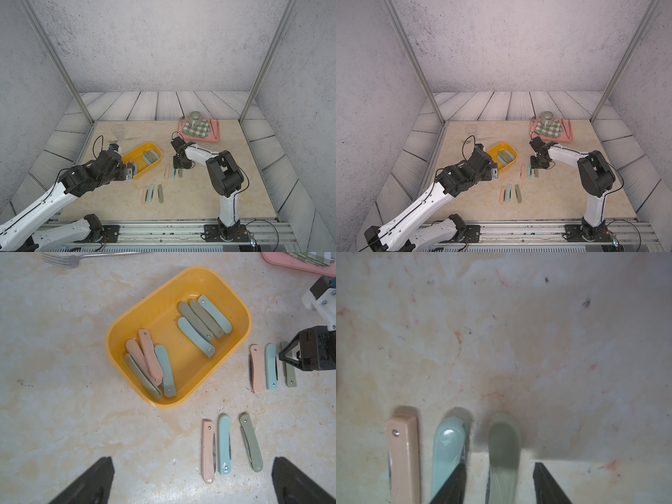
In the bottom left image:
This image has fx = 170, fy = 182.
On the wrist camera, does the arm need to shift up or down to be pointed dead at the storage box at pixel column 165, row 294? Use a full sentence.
From the wrist cam's viewpoint, getting the tool on the storage box at pixel column 165, row 294 means going up.

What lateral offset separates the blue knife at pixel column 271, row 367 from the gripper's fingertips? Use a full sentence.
The off-center distance of the blue knife at pixel column 271, row 367 from the gripper centerline is 18.2cm right.

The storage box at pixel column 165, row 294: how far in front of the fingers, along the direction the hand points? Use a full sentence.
To be level with the storage box at pixel column 165, row 294, the gripper must still advance 27.7cm.

